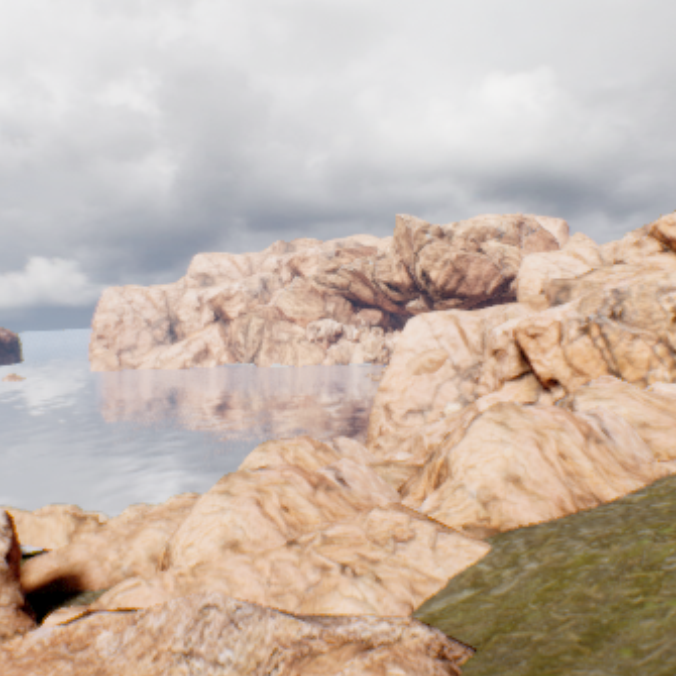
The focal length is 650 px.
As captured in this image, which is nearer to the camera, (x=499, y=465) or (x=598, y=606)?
(x=598, y=606)

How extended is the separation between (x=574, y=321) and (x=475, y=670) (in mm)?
64391

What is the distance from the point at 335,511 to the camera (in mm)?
37158

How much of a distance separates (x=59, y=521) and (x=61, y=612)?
37.2 meters

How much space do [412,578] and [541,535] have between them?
626 cm

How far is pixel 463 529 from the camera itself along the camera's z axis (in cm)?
3312

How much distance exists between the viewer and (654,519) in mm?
27634

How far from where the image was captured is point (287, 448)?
61.6 metres

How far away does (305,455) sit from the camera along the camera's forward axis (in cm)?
6184

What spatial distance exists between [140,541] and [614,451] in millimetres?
30736

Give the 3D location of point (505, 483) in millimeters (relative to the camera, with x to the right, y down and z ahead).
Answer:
(8417, 7192, 35740)

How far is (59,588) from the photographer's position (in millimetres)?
42578

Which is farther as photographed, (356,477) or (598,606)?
(356,477)

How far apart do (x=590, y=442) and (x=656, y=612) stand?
21845 mm

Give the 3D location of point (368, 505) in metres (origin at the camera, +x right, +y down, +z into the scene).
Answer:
(1.53, 9.50, 40.10)

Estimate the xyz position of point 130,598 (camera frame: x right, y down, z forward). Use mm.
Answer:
(-8127, 9799, 26060)

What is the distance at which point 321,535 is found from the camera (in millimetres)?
29211

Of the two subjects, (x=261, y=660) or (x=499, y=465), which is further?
(x=499, y=465)

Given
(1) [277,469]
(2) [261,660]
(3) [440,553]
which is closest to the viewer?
(2) [261,660]

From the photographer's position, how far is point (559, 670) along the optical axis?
1743cm

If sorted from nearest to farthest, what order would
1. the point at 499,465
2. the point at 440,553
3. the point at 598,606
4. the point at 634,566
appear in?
the point at 598,606
the point at 634,566
the point at 440,553
the point at 499,465

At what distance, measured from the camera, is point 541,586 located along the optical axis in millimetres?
23907

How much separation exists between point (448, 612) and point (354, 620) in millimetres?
5340
